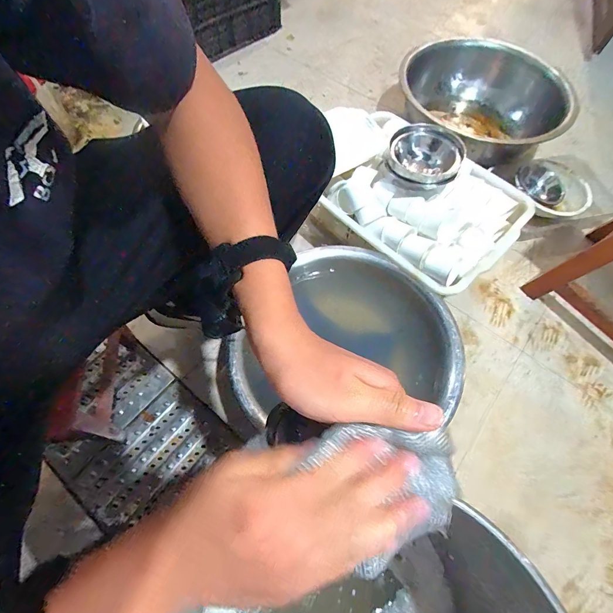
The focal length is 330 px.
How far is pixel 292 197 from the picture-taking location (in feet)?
1.495

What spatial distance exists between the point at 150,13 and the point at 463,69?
54.47 inches

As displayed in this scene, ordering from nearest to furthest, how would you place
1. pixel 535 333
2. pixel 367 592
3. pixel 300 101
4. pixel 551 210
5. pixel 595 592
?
1. pixel 300 101
2. pixel 367 592
3. pixel 595 592
4. pixel 535 333
5. pixel 551 210

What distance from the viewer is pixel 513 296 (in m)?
0.916

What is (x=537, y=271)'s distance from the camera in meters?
0.941

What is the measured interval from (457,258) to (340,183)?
34.2 centimetres

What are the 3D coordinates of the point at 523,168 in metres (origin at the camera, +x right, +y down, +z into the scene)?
(0.684, -0.434, 1.040)

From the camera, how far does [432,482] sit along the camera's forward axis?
233mm

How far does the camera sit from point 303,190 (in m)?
0.440

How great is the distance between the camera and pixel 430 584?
0.525 metres

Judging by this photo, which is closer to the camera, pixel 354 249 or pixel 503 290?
pixel 354 249

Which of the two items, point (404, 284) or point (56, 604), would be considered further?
point (404, 284)

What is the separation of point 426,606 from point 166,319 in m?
0.695

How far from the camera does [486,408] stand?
30.42 inches

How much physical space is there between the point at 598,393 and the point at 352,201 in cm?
75.2

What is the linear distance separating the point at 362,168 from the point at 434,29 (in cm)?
156.2

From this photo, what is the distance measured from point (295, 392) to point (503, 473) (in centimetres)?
72.1

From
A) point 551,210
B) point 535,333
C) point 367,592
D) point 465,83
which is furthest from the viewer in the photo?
point 465,83

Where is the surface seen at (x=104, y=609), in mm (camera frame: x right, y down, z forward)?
(-115, 172, 187)

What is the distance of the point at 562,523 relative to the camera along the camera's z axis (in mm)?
675

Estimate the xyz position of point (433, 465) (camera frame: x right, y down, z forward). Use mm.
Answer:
(89, 111, 231)

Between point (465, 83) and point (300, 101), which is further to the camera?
point (465, 83)

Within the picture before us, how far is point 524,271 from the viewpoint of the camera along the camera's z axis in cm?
95.0
